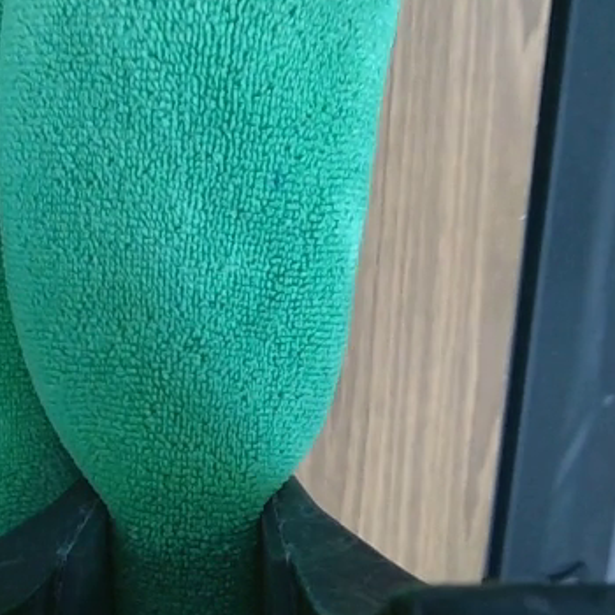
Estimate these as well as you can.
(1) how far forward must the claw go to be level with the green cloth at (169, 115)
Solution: roughly 1.1 centimetres
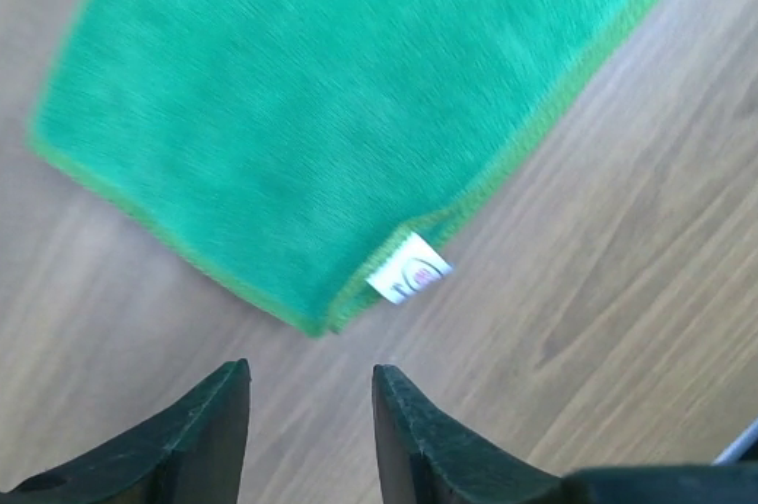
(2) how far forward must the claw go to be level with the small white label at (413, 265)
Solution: roughly 6.0 centimetres
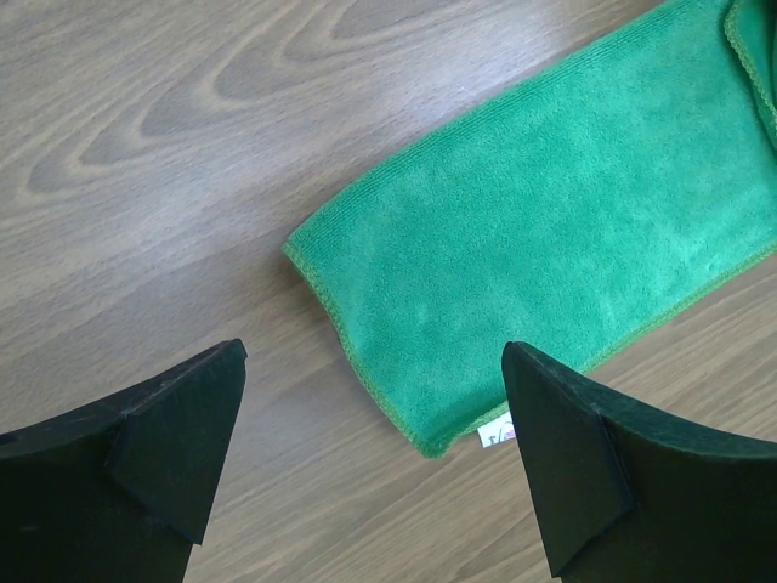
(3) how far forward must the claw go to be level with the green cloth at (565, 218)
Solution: roughly 10.1 centimetres
